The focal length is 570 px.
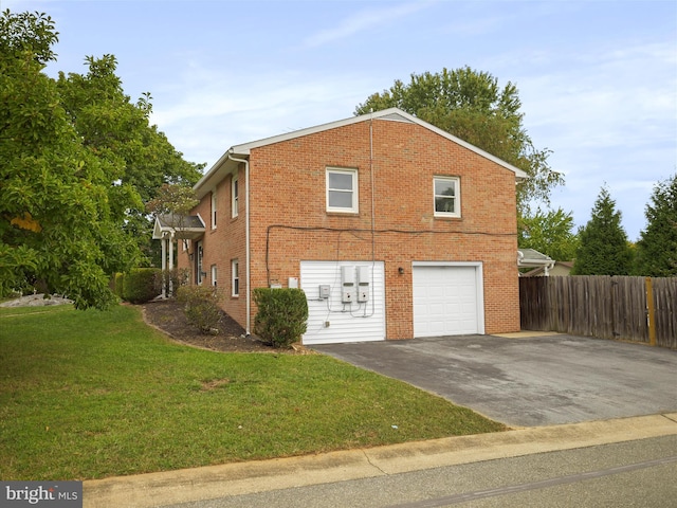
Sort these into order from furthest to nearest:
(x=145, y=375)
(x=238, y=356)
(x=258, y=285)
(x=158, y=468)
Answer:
(x=258, y=285) → (x=238, y=356) → (x=145, y=375) → (x=158, y=468)

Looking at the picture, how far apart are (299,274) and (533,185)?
26.0 meters

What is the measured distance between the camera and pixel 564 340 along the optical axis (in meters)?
15.5

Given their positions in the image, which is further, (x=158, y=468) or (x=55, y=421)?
(x=55, y=421)

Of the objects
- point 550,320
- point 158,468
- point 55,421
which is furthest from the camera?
point 550,320

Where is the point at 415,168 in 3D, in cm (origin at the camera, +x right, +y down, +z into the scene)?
(221, -245, 1639)

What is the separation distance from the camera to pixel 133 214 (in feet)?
119

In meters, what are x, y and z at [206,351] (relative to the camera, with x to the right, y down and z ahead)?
(-2.68, 1.99, 11.60)

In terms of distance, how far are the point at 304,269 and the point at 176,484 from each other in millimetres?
9543

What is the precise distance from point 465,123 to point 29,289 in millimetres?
26601

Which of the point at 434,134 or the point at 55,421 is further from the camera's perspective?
the point at 434,134

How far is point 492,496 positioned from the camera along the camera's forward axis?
207 inches

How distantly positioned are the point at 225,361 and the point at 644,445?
679 centimetres

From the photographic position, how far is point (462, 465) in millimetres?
6258

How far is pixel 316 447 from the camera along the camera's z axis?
662 cm

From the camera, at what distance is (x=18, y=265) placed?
21.7 feet

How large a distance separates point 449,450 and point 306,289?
334 inches

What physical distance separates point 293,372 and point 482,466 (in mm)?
4340

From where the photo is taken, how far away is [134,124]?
10.1m

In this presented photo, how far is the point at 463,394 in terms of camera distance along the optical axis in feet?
30.2

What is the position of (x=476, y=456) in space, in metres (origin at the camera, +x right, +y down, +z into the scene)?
(1.59, 2.34, 6.57)

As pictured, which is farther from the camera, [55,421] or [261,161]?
[261,161]

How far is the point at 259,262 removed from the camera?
1441cm
